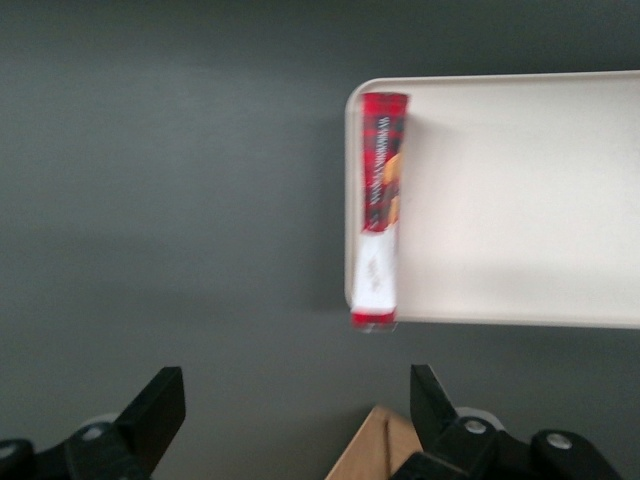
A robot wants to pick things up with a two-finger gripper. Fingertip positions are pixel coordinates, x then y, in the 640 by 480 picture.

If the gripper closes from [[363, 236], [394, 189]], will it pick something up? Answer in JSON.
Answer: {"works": false, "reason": "too_narrow"}

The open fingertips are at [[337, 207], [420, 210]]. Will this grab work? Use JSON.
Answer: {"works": true}

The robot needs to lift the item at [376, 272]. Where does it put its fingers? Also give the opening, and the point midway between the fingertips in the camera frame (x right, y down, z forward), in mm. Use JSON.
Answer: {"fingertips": [[350, 212], [407, 214]], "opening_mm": 53, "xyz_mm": [53, -30, 370]}

